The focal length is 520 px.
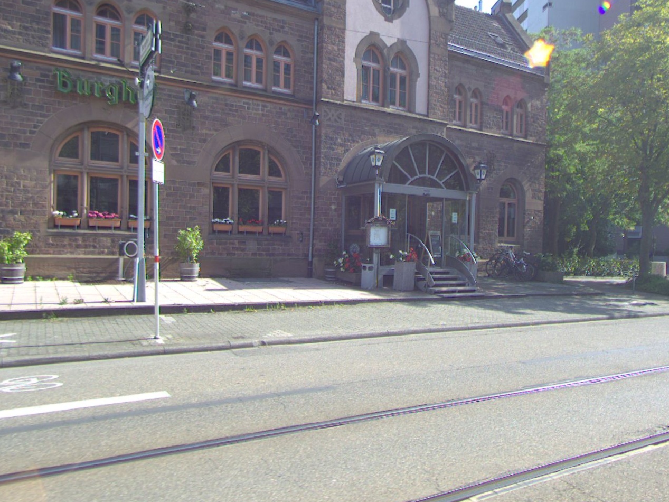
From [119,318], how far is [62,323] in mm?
911

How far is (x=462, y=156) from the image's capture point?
19.5 meters

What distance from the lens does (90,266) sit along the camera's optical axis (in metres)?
12.9

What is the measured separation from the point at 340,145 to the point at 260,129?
102 inches

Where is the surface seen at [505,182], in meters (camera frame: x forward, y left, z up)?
(21.08, -6.87, 2.68)

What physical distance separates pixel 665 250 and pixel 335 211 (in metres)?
40.8

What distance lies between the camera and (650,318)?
12488 mm

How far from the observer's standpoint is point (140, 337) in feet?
25.8

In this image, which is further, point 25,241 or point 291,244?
point 291,244

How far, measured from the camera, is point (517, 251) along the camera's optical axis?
21150mm

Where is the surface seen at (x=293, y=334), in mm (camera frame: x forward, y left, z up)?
(8740, 684, -1349)

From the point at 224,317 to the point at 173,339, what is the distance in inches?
79.8

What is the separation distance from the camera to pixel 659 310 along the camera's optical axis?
47.0 ft

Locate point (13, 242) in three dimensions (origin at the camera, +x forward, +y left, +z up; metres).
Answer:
(11.69, 7.29, 0.17)

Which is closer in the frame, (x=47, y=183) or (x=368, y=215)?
(x=47, y=183)

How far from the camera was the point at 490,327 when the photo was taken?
1064 centimetres

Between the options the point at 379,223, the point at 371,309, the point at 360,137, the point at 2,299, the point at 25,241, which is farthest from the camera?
the point at 360,137

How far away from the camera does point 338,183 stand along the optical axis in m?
15.6

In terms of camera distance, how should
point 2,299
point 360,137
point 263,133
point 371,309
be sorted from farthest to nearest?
1. point 360,137
2. point 263,133
3. point 371,309
4. point 2,299

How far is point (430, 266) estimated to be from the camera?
15.2 metres

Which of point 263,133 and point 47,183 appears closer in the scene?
point 47,183

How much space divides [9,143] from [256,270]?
6.91m

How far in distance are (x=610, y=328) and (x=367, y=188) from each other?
22.7 ft
